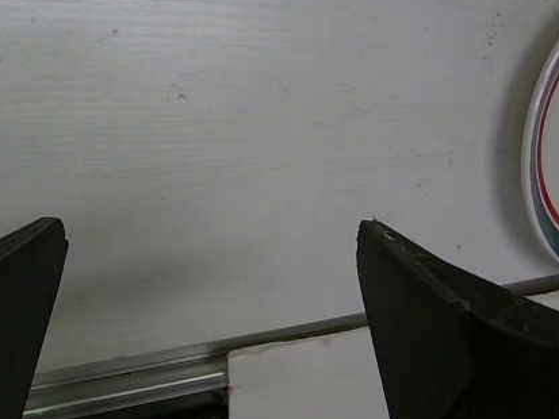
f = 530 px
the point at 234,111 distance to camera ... 10.2 inches
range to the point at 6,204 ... 9.0 inches
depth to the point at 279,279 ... 11.7 inches
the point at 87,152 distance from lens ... 9.3 inches
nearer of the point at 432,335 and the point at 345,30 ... the point at 432,335
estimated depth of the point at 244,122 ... 10.3 inches
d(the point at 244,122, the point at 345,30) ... 2.8 inches
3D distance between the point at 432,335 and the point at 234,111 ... 7.2 inches
